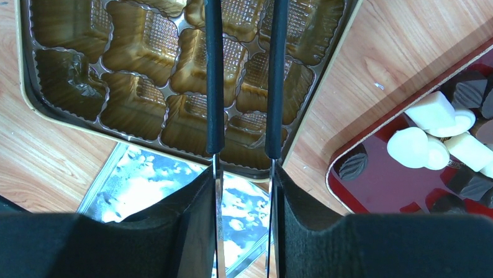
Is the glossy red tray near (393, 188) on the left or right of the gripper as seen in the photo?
right

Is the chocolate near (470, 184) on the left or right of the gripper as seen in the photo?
right

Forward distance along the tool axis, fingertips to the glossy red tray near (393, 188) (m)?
0.049 metres

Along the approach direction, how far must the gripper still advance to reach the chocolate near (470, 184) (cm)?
4.0 centimetres

